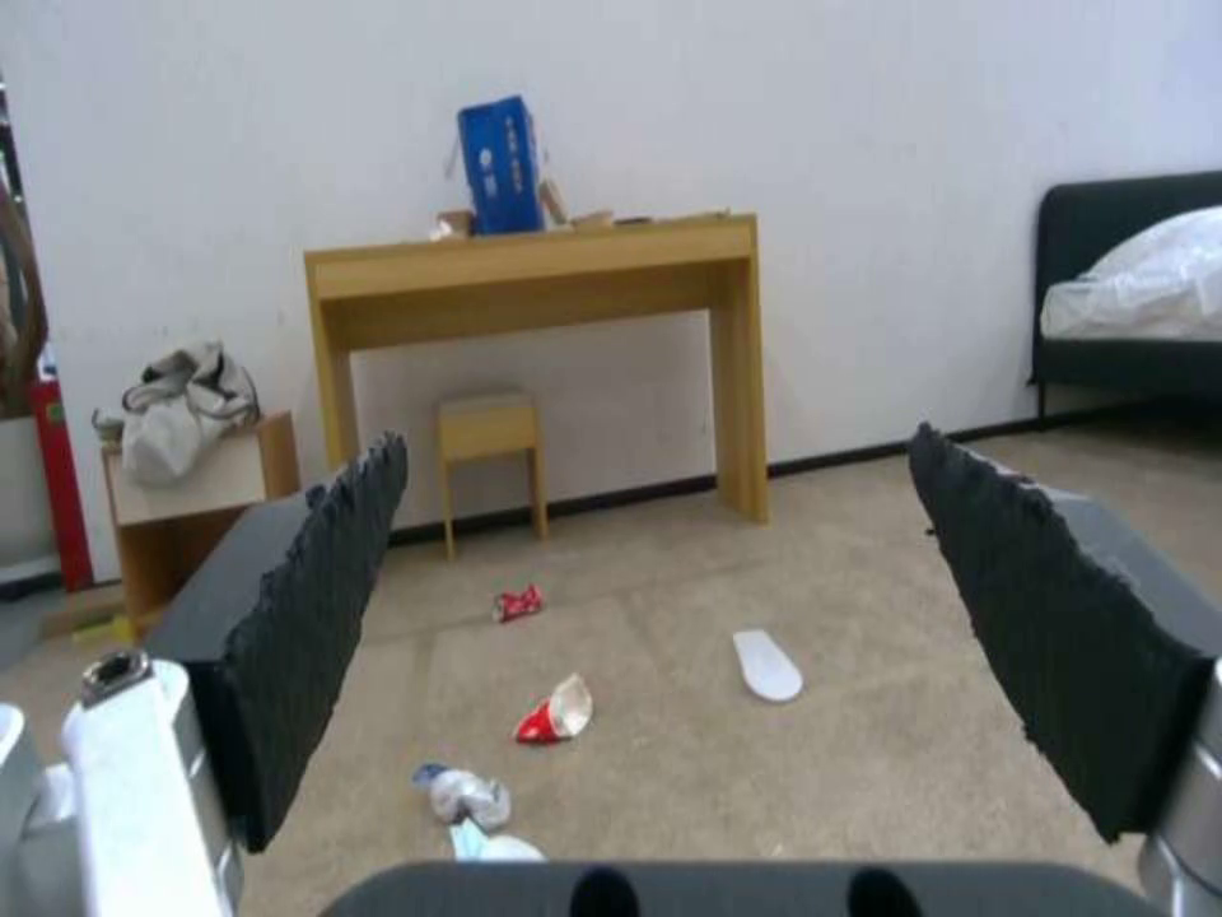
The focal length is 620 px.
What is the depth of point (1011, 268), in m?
2.736
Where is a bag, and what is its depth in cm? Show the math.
Location: (197, 392)
Edge pixels: (145, 369), (206, 448)
Apparent size = sqrt((206 - 145)**2 + (448 - 369)**2) = 100 px
True size ~ 27.5 cm
Depth = focal length * true size / apparent size = 620 * 27.5 / 100 = 170.5 cm
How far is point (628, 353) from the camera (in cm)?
243.2
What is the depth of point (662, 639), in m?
1.469
